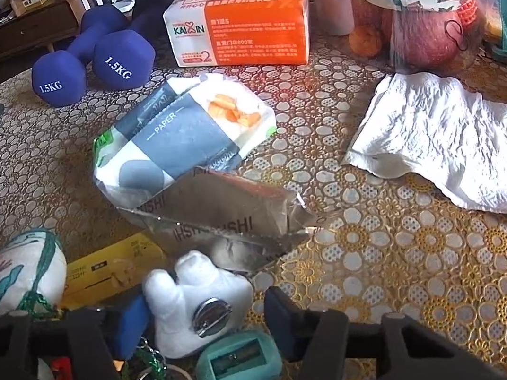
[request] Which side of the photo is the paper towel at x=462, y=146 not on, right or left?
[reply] left
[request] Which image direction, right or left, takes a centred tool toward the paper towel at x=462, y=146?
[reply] right
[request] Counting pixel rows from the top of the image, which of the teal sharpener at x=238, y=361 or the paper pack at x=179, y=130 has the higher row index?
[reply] the teal sharpener
